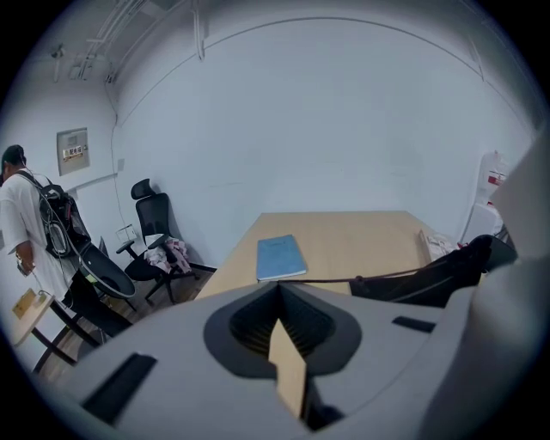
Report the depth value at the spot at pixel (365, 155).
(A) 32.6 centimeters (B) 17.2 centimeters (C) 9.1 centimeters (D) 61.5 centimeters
D
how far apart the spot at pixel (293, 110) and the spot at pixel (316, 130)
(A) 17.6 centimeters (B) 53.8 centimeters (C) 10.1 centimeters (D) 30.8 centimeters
A
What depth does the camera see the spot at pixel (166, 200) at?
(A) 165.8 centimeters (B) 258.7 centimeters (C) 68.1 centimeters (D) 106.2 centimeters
D
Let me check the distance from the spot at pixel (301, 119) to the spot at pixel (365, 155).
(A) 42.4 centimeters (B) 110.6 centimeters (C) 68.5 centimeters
A
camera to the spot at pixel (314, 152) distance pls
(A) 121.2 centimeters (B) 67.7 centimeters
B
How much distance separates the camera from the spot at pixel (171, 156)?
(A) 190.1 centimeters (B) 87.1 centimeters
B
